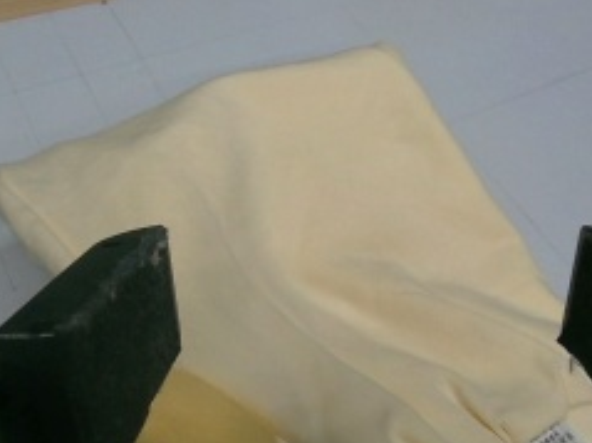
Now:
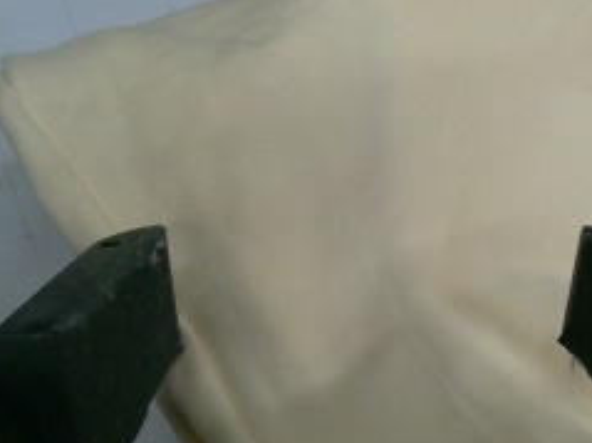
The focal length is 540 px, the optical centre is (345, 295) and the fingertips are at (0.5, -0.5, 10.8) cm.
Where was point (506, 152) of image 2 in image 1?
[340, 184]
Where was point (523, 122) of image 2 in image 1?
[351, 164]
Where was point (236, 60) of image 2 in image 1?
[142, 141]
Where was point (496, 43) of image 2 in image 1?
[324, 116]
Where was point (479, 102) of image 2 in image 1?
[316, 154]
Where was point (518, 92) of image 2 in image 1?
[344, 146]
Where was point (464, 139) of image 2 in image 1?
[308, 178]
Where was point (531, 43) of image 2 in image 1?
[349, 114]
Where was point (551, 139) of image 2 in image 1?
[372, 173]
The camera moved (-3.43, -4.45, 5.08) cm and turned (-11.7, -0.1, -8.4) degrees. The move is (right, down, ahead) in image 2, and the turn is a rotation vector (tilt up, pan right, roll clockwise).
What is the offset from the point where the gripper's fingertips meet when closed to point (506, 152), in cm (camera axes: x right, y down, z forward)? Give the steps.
Match in image 1: (340, 184)
Lens distortion: small
Corrected for the turn = (340, 184) rotated by (11.7, 0.1, 8.4) degrees = (366, 63)
Disparity in x = 366 − 506 = -140 px
Pixels from centre = 366 − 345 = 21 px
Depth = (focal length × move right − pixels from centre × move ahead) / disparity = (540 × (-3.43) − 21 × 5.08) / (-140) = (-1852.2 − 106.68) / (-140) = -1958.88 / (-140) = 14.0 cm
Right of the camera = (x − centre x) × depth / focal length = (506 − 345) × 14.0 / 540 = 4.2 cm
Down from the camera = (y − centre y) × depth / focal length = (152 − 295) × 14.0 / 540 = -3.7 cm
Offset = (right, down, depth) − fingertips = (4.2, -3.7, 14.0) − (0.5, -0.5, 10.8) = (3.7, -3.2, 3.2) cm
Between the fingers? no
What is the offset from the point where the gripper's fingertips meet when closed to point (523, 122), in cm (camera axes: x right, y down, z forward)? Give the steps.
Match in image 1: (351, 164)
Lens distortion: small
Corrected for the turn = (351, 164) rotated by (11.7, 0.1, 8.4) degrees = (381, 42)
Disparity in x = 381 − 523 = -142 px
Pixels from centre = 381 − 345 = 36 px
Depth = (focal length × move right − pixels from centre × move ahead) / disparity = (540 × (-3.43) − 36 × 5.08) / (-142) = (-1852.2 − 182.88) / (-142) = -2035.08 / (-142) = 14.3 cm
Right of the camera = (x − centre x) × depth / focal length = (523 − 345) × 14.3 / 540 = 4.7 cm
Down from the camera = (y − centre y) × depth / focal length = (122 − 295) × 14.3 / 540 = -4.6 cm
Offset = (right, down, depth) − fingertips = (4.7, -4.6, 14.3) − (0.5, -0.5, 10.8) = (4.2, -4.1, 3.5) cm
Between the fingers? no
